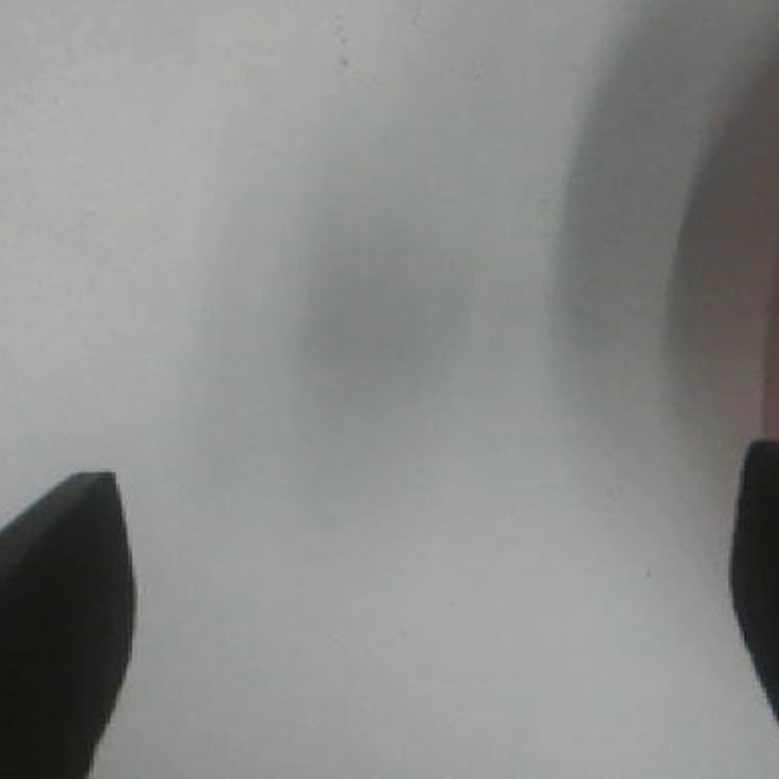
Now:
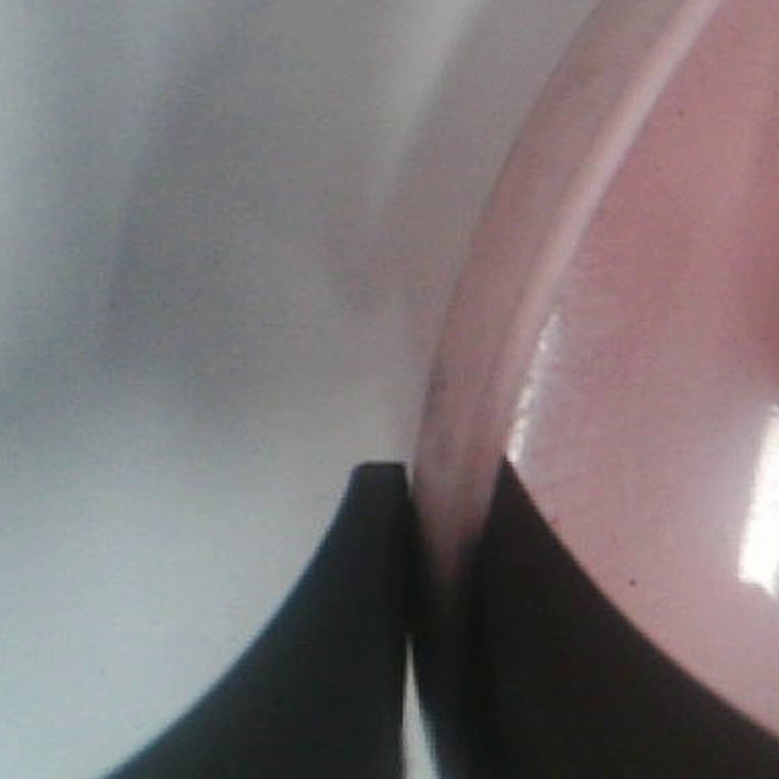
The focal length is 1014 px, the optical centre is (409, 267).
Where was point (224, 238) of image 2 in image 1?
[634, 216]
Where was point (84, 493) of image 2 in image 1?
[517, 387]
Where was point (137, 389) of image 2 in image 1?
[561, 318]
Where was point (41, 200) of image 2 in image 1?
[515, 174]
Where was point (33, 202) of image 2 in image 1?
[509, 175]
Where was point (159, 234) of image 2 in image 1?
[588, 207]
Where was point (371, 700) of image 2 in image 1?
on the gripper
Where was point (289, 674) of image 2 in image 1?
on the gripper
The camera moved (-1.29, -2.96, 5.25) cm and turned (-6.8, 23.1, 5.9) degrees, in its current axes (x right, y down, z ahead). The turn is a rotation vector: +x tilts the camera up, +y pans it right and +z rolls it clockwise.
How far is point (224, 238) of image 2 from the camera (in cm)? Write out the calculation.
In image 1: (634, 216)
Lens distortion: small
Without the rotation = (634, 216) rotated by (6.8, -23.1, -5.9) degrees = (207, 91)
Parallax in y = 91 − 238 = -147 px
Pixels from centre = 91 − 267 = -176 px
Depth = (focal length × move down − pixels from centre × move ahead) / parallax = (1014 × (-2.96) − (-176) × 5.25) / (-147) = (-3001.44 − (-924)) / (-147) = -2077.44 / (-147) = 14.1 cm
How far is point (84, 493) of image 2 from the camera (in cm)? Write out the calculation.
In image 1: (517, 387)
Lens distortion: small
Without the rotation = (517, 387) rotated by (6.8, -23.1, -5.9) degrees = (106, 277)
Parallax in y = 277 − 493 = -216 px
Pixels from centre = 277 − 267 = 10 px
Depth = (focal length × move down − pixels from centre × move ahead) / parallax = (1014 × (-2.96) − 10 × 5.25) / (-216) = (-3001.44 − 52.5) / (-216) = -3053.94 / (-216) = 14.1 cm
